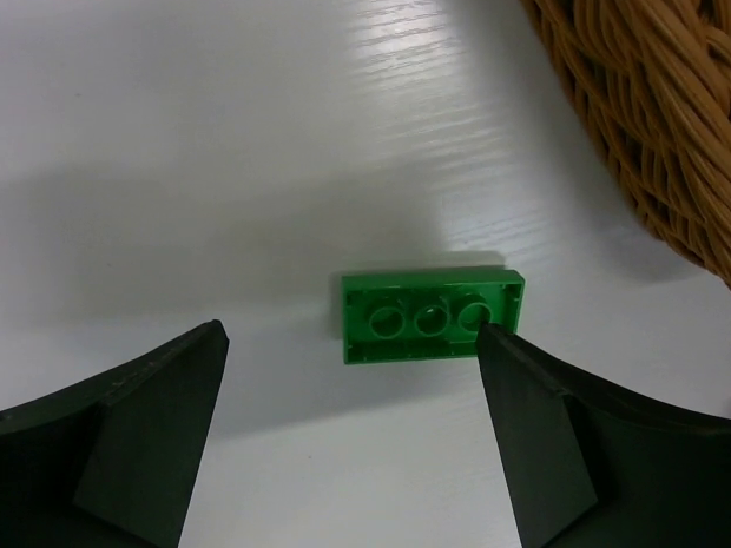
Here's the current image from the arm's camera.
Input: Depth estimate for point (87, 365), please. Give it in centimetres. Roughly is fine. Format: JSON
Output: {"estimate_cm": 17}
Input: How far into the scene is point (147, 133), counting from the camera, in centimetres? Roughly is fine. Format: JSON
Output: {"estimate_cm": 14}
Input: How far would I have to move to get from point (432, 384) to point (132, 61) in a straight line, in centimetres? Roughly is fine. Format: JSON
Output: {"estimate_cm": 15}
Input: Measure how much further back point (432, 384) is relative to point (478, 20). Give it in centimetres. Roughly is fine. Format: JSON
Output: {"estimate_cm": 5}
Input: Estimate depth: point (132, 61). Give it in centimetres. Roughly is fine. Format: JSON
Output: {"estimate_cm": 13}
